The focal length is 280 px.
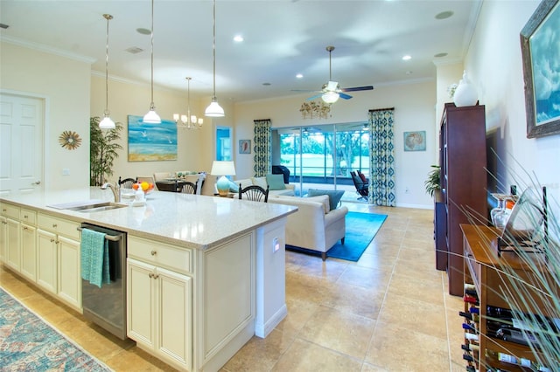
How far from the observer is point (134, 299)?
1.97 meters

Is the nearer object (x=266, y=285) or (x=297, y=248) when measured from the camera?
(x=266, y=285)

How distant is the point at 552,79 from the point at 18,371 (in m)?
3.77

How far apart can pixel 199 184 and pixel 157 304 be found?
15.8 feet

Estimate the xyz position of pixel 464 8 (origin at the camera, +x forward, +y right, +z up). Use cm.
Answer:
(386, 250, 242)

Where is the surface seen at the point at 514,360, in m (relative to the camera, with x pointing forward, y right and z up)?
(1.27, 1.05, -0.78)

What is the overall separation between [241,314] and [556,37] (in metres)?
2.53

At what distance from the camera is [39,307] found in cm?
270

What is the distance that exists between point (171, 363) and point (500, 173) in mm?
3409

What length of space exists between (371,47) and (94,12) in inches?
173

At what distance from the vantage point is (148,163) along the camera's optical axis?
25.7ft

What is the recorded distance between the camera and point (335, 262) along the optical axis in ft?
12.8

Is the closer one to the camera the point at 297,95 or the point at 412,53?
the point at 412,53

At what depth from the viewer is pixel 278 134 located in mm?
9820

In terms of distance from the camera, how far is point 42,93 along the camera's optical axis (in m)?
5.02

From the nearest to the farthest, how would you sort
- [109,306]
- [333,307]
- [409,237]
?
[109,306], [333,307], [409,237]

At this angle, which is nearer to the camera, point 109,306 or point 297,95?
point 109,306

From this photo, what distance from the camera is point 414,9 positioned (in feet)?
12.6

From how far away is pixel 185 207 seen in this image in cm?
282

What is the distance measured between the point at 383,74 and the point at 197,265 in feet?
22.4

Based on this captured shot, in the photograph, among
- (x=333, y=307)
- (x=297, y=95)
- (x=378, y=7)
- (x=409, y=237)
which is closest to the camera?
(x=333, y=307)

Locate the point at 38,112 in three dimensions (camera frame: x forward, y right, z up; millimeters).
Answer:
(5098, -4320, 1325)

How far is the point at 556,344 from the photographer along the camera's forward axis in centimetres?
69
